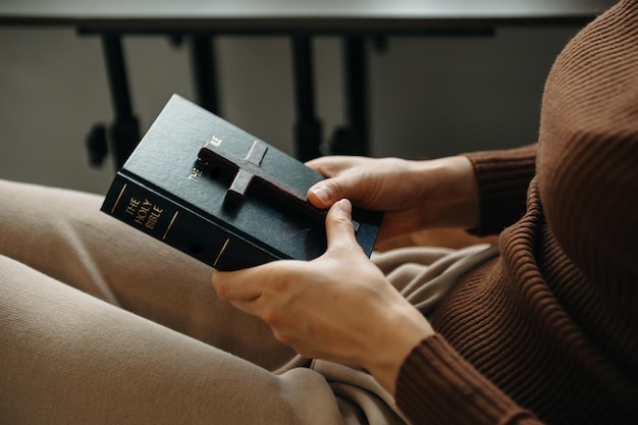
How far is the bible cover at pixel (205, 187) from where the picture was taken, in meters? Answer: 0.763 m
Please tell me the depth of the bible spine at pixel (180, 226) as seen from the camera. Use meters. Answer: 0.742 m
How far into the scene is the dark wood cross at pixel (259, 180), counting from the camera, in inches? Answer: 31.2 in
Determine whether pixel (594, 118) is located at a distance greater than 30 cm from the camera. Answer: yes
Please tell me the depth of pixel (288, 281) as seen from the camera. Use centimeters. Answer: 71.5 cm
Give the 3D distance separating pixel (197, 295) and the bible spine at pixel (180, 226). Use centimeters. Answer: 11.7 cm
